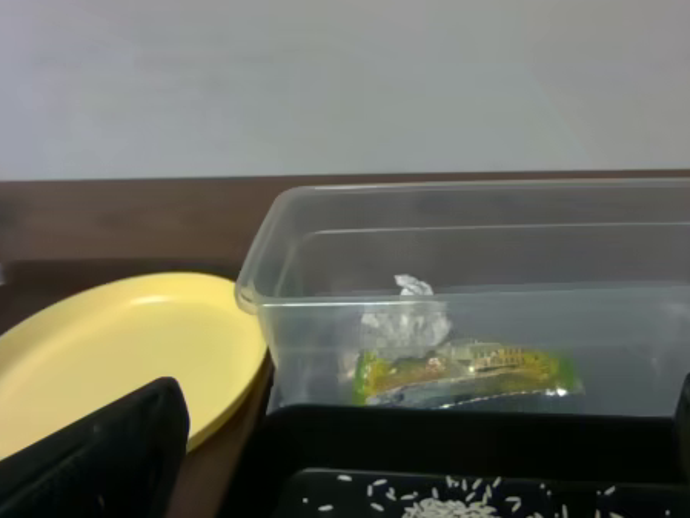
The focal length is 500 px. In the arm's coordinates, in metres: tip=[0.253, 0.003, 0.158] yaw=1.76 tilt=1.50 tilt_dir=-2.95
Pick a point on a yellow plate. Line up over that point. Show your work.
Yellow plate: at (154, 326)
Spot straight below the gripper: below the image
Gap right in the image ≈ -0.204 m
Gap up in the image ≈ 0.224 m
Image right, in the arm's axes = (cos(yaw), sin(yaw)) = (cos(1.76), sin(1.76)) = (-0.188, 0.982)
Image up, in the arm's axes = (-sin(yaw), cos(yaw)) = (-0.982, -0.188)
Move = gap right × image right + gap up × image up = -0.204 × (-0.188, 0.982) + 0.224 × (-0.982, -0.188) = (-0.182, -0.242) m
Target = tip + move = (0.253, 0.003) + (-0.182, -0.242) = (0.071, -0.239) m
Length of the move = √((-0.182)² + (-0.242)²) = 0.303 m
Lined up before the move (within 0.02 m)? 0.303 ≥ 0.02, so no
